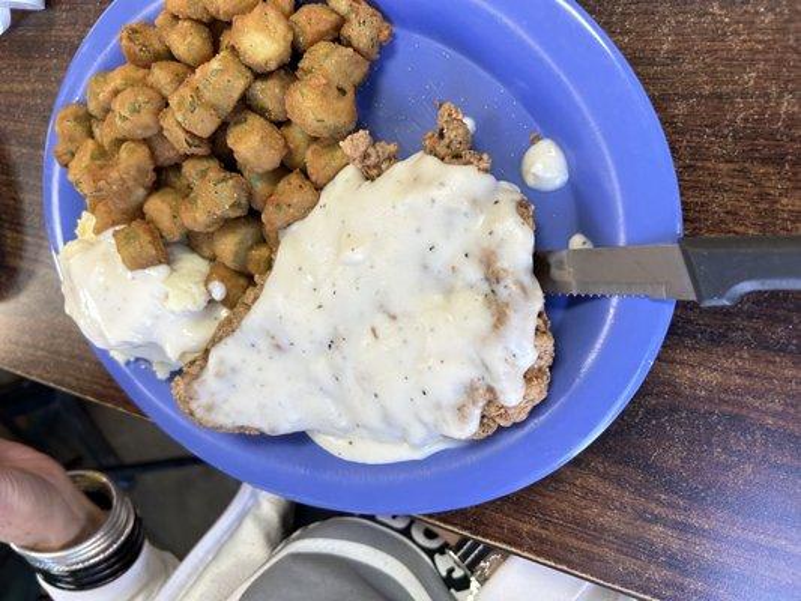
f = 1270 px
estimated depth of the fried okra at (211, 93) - 50.5 centimetres
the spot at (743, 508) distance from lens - 50.9 centimetres
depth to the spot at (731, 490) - 51.0 centimetres
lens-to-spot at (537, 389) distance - 49.5 centimetres
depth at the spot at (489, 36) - 51.2 centimetres
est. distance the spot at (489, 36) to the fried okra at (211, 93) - 11.4 centimetres
